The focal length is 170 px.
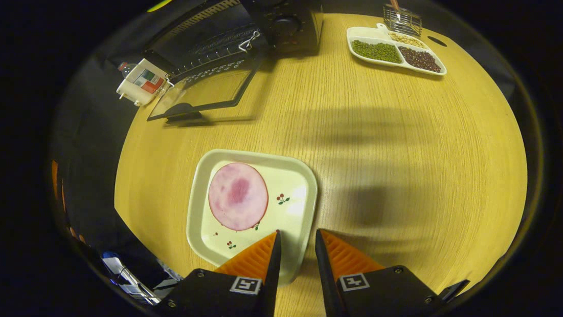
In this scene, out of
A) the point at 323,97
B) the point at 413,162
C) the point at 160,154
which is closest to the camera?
the point at 413,162

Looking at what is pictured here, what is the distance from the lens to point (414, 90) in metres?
0.146

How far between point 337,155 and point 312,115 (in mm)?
65

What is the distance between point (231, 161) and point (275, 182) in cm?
7.1

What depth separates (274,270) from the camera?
8.4 centimetres

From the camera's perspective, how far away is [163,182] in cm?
26.8

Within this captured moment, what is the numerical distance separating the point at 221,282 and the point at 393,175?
0.174m

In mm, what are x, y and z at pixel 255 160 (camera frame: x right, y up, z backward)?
(-30, -2, -188)

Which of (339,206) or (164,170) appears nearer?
(339,206)

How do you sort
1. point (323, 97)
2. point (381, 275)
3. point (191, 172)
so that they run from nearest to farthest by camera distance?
point (381, 275) → point (323, 97) → point (191, 172)

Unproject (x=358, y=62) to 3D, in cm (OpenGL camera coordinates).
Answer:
(11.3, 16.9, -18.9)

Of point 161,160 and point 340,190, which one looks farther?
point 161,160

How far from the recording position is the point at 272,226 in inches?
6.52

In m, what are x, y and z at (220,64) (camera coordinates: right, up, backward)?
(-0.111, 0.189, -0.230)

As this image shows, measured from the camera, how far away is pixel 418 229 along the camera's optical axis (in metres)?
0.107

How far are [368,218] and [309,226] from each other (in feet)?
0.196

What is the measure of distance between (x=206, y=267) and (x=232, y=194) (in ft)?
0.507

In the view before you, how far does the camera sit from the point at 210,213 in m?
0.201

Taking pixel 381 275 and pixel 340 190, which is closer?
pixel 381 275

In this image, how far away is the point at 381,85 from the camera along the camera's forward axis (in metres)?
0.166

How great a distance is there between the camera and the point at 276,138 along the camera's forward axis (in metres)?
0.198

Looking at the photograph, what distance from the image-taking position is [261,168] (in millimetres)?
191

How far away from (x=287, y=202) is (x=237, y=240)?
0.088 meters
